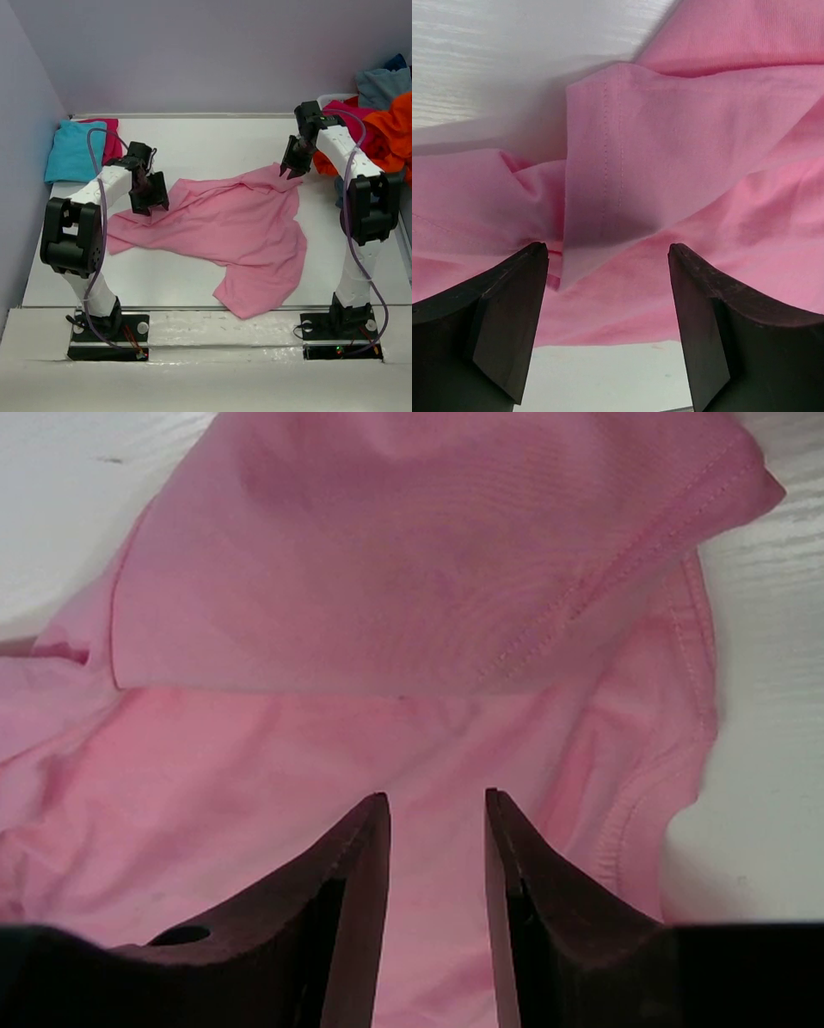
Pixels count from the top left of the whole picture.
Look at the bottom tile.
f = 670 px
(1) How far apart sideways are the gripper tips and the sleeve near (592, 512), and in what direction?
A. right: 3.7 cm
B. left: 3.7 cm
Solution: A
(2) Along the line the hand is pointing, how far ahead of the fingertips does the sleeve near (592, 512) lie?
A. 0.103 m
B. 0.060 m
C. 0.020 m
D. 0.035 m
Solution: B
